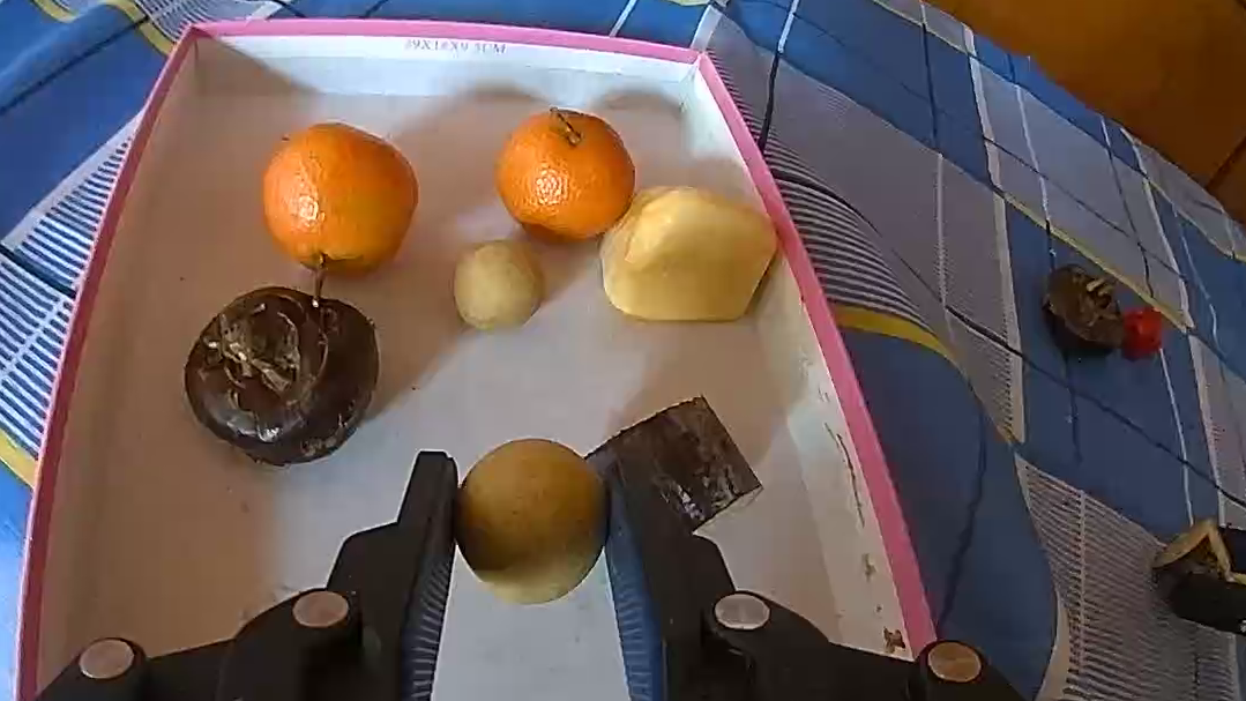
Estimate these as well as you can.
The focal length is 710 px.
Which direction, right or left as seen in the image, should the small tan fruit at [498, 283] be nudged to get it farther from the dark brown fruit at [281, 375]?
right
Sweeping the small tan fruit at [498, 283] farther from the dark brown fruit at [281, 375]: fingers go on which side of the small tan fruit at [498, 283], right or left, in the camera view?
left
